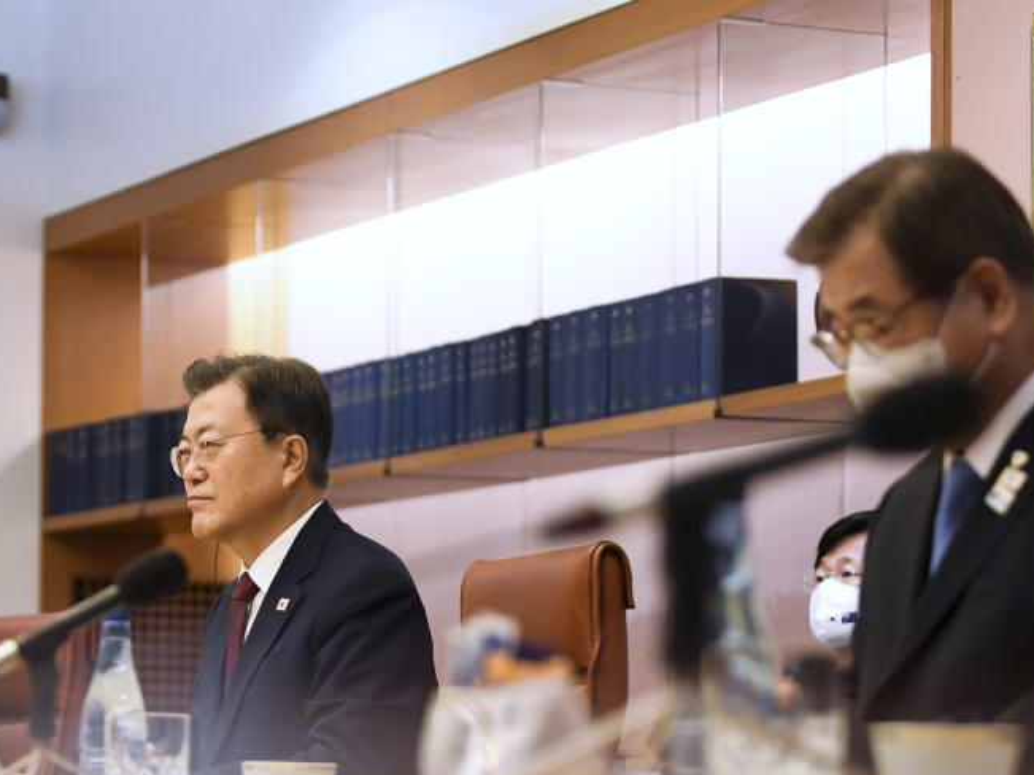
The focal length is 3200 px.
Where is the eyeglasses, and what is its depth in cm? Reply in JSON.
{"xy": [860, 332], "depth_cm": 332.4}
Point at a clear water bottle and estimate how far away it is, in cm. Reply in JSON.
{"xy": [107, 704], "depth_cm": 478.5}
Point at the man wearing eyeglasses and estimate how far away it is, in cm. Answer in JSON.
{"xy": [1023, 505], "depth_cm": 331.3}
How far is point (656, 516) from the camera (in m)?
2.649
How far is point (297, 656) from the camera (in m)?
6.521
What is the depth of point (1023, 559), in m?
3.302
